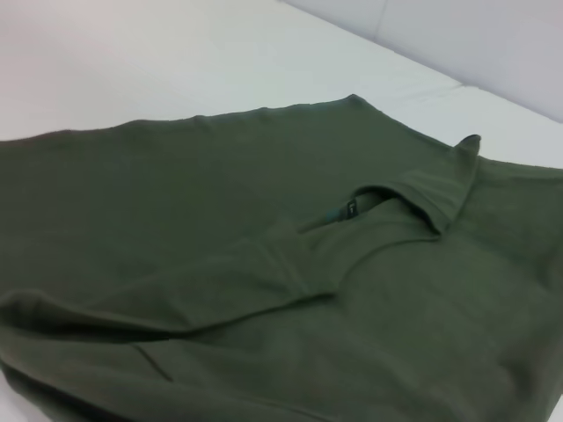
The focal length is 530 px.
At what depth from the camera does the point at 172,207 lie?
409 mm

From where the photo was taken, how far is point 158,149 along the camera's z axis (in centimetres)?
47.1

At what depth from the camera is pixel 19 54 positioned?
58.3 centimetres

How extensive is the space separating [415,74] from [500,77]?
135 millimetres

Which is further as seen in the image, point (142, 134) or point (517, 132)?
point (517, 132)

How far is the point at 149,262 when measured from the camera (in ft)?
1.143

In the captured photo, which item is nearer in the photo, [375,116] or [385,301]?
[385,301]

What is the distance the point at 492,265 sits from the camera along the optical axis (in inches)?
17.21

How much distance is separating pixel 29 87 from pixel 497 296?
17.95 inches

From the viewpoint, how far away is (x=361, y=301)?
0.362 meters

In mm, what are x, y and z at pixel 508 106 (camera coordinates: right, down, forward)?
(362, -168, 844)

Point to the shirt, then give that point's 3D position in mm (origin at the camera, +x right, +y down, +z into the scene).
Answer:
(265, 291), at (-7, 50, 344)

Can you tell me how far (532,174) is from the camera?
0.594m

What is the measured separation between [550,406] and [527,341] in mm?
50

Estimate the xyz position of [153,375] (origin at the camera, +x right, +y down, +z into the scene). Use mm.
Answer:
(-62, 82, 272)

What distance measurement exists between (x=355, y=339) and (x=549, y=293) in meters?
0.184

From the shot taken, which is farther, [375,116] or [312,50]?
[312,50]

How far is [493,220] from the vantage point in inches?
19.44
